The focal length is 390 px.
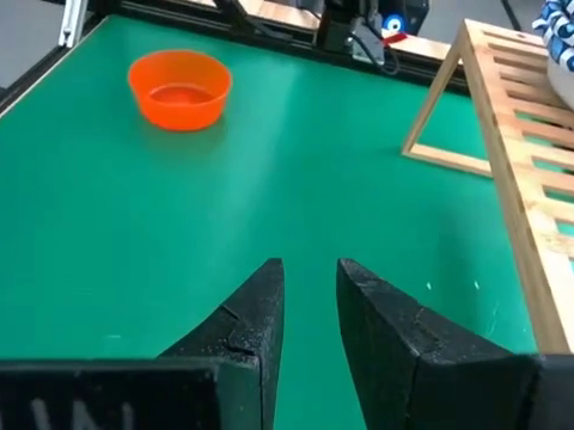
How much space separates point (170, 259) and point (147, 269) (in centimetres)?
2.2

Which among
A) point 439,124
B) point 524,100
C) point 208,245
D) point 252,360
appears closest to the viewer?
point 252,360

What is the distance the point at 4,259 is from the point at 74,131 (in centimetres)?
18.5

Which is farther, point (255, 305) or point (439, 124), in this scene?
point (439, 124)

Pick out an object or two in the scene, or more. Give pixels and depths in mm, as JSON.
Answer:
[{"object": "orange-red bowl", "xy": [178, 86], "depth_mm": 532}]

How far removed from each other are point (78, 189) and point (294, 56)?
41.8 cm

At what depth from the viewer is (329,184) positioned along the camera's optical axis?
45.6 cm

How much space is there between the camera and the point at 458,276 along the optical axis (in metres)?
0.398

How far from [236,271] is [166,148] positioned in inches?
7.45

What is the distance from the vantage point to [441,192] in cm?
47.5

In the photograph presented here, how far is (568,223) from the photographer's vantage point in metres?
0.223

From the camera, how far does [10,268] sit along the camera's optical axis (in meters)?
0.327

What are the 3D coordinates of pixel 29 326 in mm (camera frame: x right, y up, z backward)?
(-202, -88, -297)

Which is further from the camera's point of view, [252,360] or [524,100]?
[524,100]

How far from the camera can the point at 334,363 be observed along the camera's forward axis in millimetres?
316

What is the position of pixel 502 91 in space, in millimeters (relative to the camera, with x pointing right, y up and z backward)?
(169, 97, -306)

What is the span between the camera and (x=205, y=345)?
60 mm

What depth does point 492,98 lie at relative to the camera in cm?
29.7
